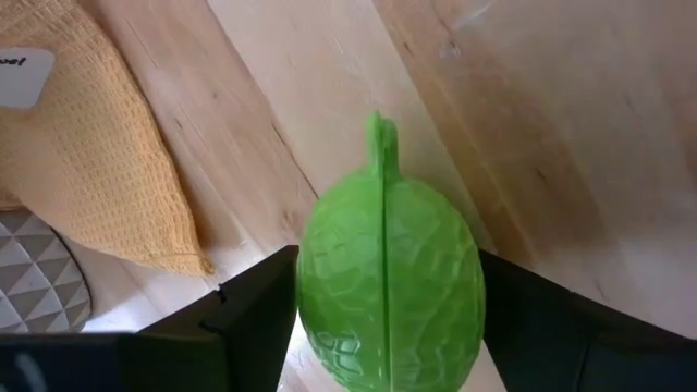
Compute the depth of the point at (358, 325) in camera coordinates. (in mm)
75 mm
Along the optical axis, what's the offset from the point at (386, 113) to the point at (251, 145) (mm)?
22 mm
how far between the point at (312, 283) and the point at (469, 317)
(in mm)
35 mm
What distance is the point at (469, 317) from the camera at (mm)?
75 mm
Along the viewing direction, how far away is the point at (175, 293) (mm)?
178 mm
Quick one: depth of the point at (312, 283) (mm)?
79 mm
Under 39 mm from the camera, the point at (308, 307)?
No
How far is it from the point at (175, 293) over to the point at (251, 145) (mm)?
103 mm
